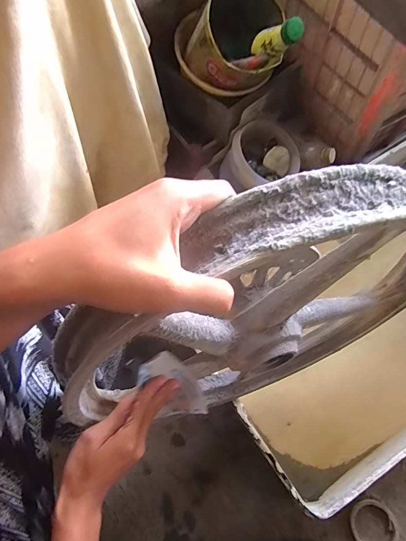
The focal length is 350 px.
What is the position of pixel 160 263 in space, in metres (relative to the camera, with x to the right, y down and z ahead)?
(-0.024, -0.003, 0.209)

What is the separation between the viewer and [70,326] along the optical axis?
0.286 metres

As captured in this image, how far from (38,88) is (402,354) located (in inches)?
30.41

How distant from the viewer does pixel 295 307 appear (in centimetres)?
35.5

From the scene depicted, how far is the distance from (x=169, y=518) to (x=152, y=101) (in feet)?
2.575

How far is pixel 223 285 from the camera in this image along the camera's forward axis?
0.213 m

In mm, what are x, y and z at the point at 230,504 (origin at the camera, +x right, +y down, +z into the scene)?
(53, 454, 632)

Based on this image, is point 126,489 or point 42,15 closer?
point 42,15

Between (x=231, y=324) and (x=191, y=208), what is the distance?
0.626ft

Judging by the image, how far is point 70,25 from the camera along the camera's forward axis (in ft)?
1.616

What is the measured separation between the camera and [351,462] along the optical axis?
2.035 ft

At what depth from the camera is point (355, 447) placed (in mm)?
640

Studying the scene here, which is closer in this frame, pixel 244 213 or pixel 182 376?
pixel 244 213

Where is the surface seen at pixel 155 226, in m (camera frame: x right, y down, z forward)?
(-0.027, -0.024, 0.211)

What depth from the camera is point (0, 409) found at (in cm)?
32.6

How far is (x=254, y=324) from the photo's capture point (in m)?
0.373

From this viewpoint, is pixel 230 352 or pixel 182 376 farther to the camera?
pixel 182 376

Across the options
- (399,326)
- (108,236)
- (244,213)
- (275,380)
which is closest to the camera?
(108,236)

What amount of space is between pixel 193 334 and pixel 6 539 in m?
0.310

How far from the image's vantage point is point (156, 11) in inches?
28.61

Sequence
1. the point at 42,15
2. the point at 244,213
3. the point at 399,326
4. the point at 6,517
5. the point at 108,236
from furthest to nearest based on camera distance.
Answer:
the point at 399,326
the point at 42,15
the point at 6,517
the point at 244,213
the point at 108,236

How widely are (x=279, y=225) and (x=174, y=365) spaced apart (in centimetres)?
24.4

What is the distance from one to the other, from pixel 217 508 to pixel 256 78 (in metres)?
0.839
